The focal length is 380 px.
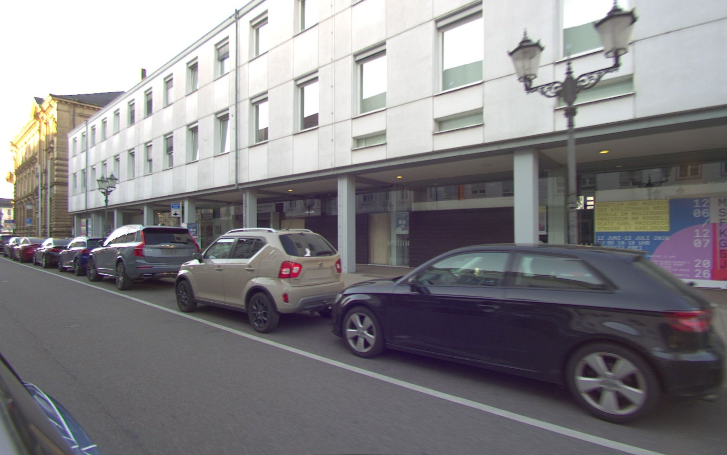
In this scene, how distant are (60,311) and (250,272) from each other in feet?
14.2

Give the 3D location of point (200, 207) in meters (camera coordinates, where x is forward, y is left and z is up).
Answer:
(27.22, 11.31, 1.30)

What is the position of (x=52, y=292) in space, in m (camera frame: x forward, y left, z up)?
(9.96, 8.04, -1.69)

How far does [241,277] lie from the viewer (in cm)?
606

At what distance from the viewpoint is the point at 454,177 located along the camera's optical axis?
13837mm

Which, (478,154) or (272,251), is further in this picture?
(478,154)

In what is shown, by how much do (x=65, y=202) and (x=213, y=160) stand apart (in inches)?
1482

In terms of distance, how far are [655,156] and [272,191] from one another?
47.8ft

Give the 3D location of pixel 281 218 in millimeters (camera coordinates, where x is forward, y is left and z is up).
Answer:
(20647, 4150, 394)

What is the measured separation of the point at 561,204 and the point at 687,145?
10.7 ft

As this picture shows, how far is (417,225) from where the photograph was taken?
14700 mm

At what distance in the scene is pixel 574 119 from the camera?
5211 millimetres

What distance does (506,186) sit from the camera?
16308mm

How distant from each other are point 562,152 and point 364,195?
34.1ft

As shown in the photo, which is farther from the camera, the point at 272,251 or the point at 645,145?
the point at 645,145

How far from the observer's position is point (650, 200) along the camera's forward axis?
996cm

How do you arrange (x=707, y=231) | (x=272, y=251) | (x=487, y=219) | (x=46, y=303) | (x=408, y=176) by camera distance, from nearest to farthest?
(x=272, y=251) → (x=46, y=303) → (x=707, y=231) → (x=487, y=219) → (x=408, y=176)

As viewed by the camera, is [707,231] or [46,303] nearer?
[46,303]

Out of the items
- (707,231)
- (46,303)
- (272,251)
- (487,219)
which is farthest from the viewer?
(487,219)

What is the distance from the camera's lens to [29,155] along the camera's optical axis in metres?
59.0

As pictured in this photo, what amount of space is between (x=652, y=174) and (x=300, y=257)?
1344 cm

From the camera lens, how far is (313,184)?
1593 cm

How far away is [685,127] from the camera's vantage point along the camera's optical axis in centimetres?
778
